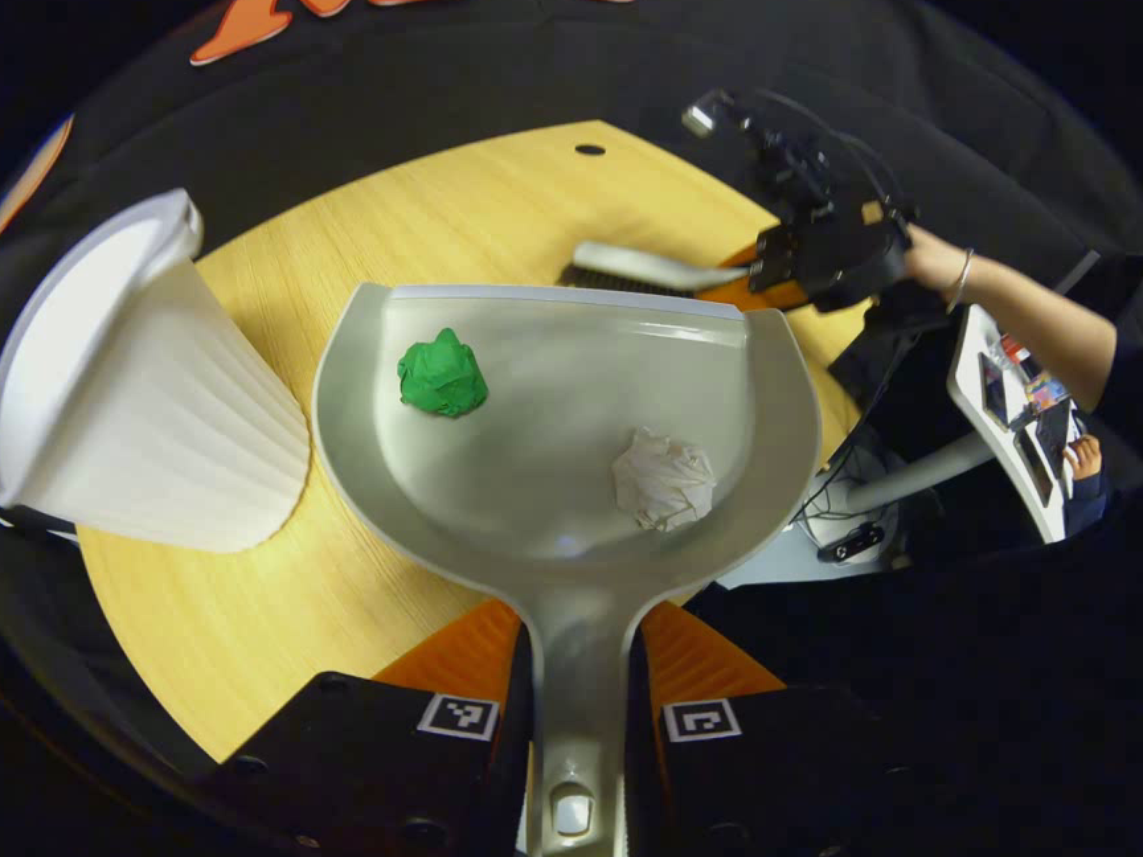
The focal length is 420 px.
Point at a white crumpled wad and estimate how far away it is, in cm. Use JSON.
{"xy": [664, 478], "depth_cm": 16.0}
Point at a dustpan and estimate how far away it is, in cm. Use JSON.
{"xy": [556, 427], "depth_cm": 17.2}
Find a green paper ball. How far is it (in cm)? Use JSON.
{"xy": [442, 374], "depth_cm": 15.8}
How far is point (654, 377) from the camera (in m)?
0.18
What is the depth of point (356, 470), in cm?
13.5
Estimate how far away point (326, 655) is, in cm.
25.0
